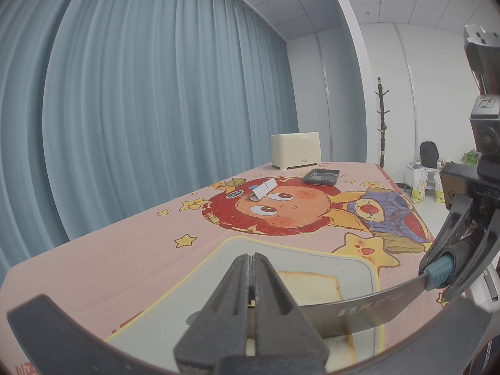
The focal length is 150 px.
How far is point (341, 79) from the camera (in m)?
1.643
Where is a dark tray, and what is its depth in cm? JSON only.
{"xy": [329, 179], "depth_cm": 41.3}
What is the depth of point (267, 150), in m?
1.638
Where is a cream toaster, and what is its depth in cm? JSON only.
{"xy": [292, 150], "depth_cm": 64.2}
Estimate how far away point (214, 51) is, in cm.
95.9
